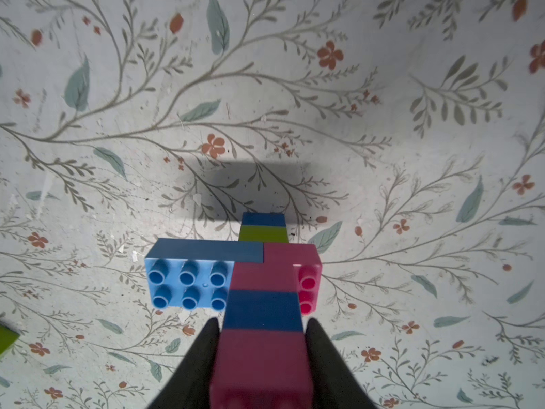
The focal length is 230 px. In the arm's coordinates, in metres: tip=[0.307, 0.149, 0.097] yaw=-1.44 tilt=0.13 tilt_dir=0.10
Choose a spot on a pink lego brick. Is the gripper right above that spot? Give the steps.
Pink lego brick: at (253, 276)
Where the gripper would land: (267, 229)
Gap right in the image ≈ -0.007 m
Gap up in the image ≈ 0.011 m (as if seen from straight overhead; perspective puts the point's pixel below the landing spot)
Image right, in the arm's axes = (cos(yaw), sin(yaw)) = (cos(-1.44), sin(-1.44)) = (0.130, -0.991)
Image up, in the arm's axes = (-sin(yaw), cos(yaw)) = (0.991, 0.130)
Move = gap right × image right + gap up × image up = -0.007 × (0.130, -0.991) + 0.011 × (0.991, 0.130) = (0.010, 0.008) m
Target = tip + move = (0.307, 0.149) + (0.010, 0.008) = (0.317, 0.157) m
Length of the move = √(0.010² + 0.008²) = 0.013 m
Lined up (within 0.02 m)? 0.013 < 0.02, so yes
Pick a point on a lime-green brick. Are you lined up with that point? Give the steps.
Lime-green brick: at (251, 233)
Where the gripper would land: (267, 229)
Gap right in the image ≈ -0.011 m
Gap up in the image ≈ 0.011 m
Image right, in the arm's axes = (cos(yaw), sin(yaw)) = (cos(-1.44), sin(-1.44)) = (0.130, -0.991)
Image up, in the arm's axes = (-sin(yaw), cos(yaw)) = (0.991, 0.130)
Move = gap right × image right + gap up × image up = -0.011 × (0.130, -0.991) + 0.011 × (0.991, 0.130) = (0.009, 0.012) m
Target = tip + move = (0.307, 0.149) + (0.009, 0.012) = (0.316, 0.161) m
Length of the move = √(0.009² + 0.012²) = 0.015 m
Lined up (within 0.02 m)? 0.015 < 0.02, so yes
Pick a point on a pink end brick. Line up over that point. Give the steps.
Pink end brick: at (294, 254)
Where the gripper would land: (267, 229)
Gap right in the image ≈ 0.015 m
Gap up in the image ≈ 0.011 m (as if seen from straight overhead; perspective puts the point's pixel below the landing spot)
Image right, in the arm's axes = (cos(yaw), sin(yaw)) = (cos(-1.44), sin(-1.44)) = (0.130, -0.991)
Image up, in the arm's axes = (-sin(yaw), cos(yaw)) = (0.991, 0.130)
Move = gap right × image right + gap up × image up = 0.015 × (0.130, -0.991) + 0.011 × (0.991, 0.130) = (0.013, -0.013) m
Target = tip + move = (0.307, 0.149) + (0.013, -0.013) = (0.320, 0.136) m
Length of the move = √(0.013² + (-0.013)²) = 0.018 m
Already lined up (within 0.02 m)? 0.018 < 0.02, so yes
